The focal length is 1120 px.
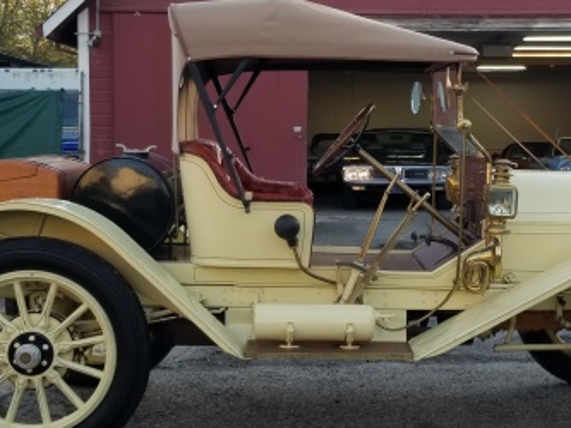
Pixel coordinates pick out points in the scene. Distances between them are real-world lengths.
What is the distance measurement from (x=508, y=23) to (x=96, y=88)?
620cm

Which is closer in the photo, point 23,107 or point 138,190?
point 138,190

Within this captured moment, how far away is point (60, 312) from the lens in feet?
17.4

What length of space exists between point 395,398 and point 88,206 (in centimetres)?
199

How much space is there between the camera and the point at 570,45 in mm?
21839

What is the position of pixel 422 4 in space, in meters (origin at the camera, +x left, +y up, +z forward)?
(-2.01, 3.07, 16.27)

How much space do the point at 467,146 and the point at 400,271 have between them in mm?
701

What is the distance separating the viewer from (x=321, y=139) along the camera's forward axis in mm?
23950

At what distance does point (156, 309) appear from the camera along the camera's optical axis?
534 centimetres

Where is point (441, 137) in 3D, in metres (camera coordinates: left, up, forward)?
(-0.77, 0.38, 5.50)

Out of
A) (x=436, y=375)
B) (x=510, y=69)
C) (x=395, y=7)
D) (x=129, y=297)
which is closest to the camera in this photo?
(x=129, y=297)

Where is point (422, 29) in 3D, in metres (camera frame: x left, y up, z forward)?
(-2.05, 2.76, 16.62)

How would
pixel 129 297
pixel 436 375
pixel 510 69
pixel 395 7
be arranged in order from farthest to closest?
pixel 510 69
pixel 395 7
pixel 436 375
pixel 129 297

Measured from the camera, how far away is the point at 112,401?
15.7ft

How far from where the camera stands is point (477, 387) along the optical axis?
6.35 metres

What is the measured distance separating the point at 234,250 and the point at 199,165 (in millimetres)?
426

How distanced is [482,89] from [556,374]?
20.7 metres

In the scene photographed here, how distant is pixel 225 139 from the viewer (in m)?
5.45

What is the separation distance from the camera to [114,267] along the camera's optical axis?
4969 mm

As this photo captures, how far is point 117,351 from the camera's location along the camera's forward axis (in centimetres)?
481

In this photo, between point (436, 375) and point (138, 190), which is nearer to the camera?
point (138, 190)

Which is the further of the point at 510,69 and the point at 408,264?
the point at 510,69

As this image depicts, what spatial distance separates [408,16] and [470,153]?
1126 cm
